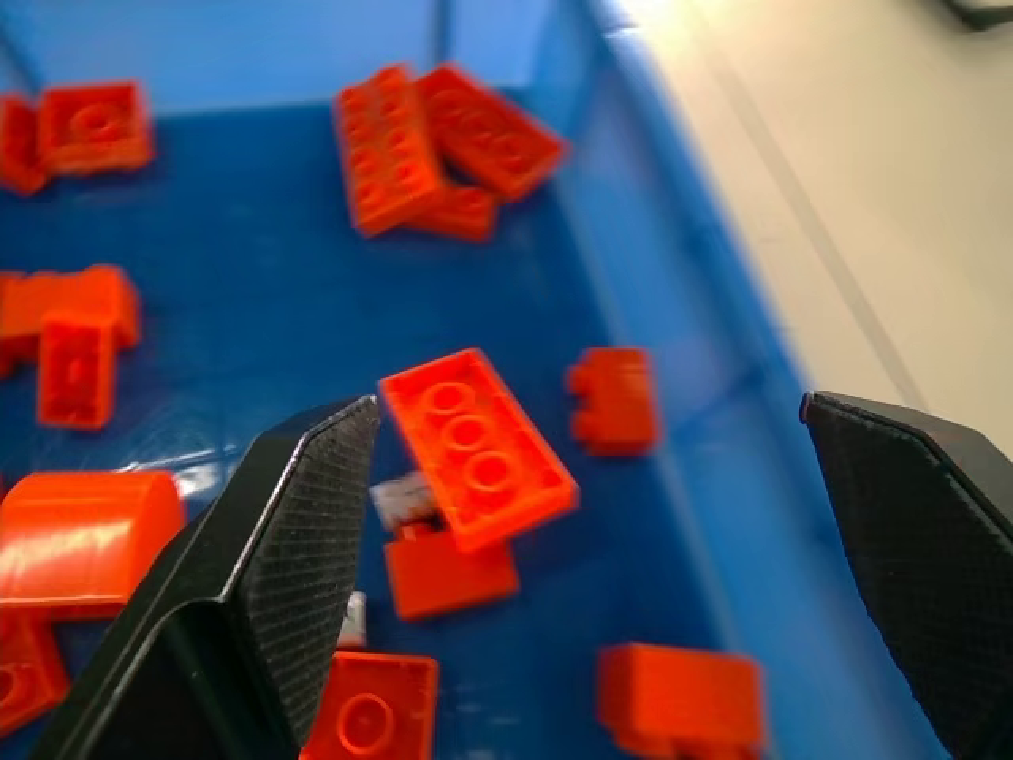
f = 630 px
I'd like to know the width of the long orange brick. (in cm) Answer: ~3.0 cm
